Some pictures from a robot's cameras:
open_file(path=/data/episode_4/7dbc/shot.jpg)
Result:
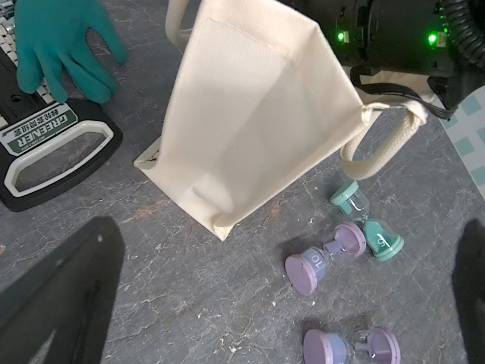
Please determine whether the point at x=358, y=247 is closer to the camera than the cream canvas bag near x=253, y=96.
no
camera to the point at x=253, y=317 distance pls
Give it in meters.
0.366
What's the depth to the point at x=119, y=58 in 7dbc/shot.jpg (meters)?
0.380
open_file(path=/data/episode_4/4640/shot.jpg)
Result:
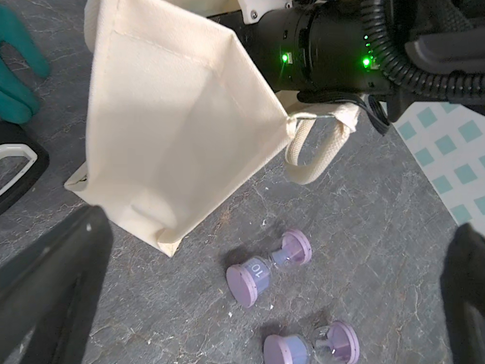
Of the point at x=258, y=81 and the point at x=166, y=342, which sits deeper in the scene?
point at x=166, y=342
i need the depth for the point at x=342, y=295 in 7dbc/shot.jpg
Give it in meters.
0.421
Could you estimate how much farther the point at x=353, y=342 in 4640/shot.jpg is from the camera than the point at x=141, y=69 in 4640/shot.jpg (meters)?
0.244
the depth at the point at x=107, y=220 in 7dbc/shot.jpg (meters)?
0.088
